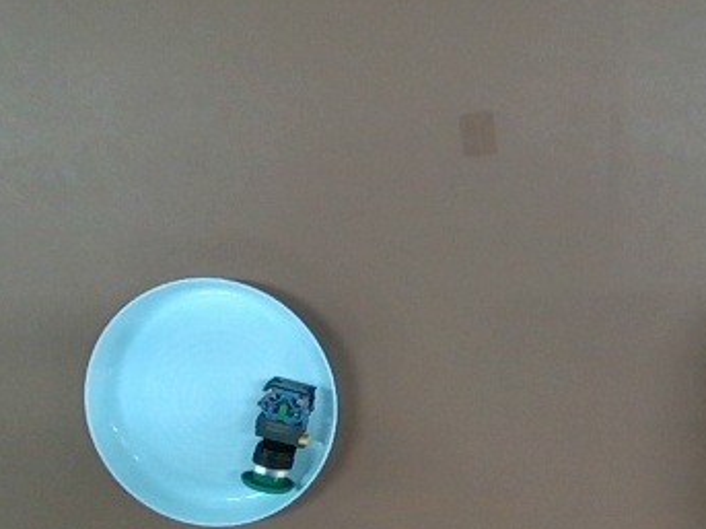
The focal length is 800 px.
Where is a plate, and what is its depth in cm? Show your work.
Location: (184, 359)
Edge pixels: (85, 402), (336, 402)
Size in pixels = 336 - 85 = 251 px
Actual size: about 18.3 cm
Depth = focal length * actual size / size in pixels = 800 * 18.3 / 251 = 58.3 cm
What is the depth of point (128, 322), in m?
0.572
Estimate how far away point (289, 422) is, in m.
0.562
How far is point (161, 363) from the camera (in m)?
0.584
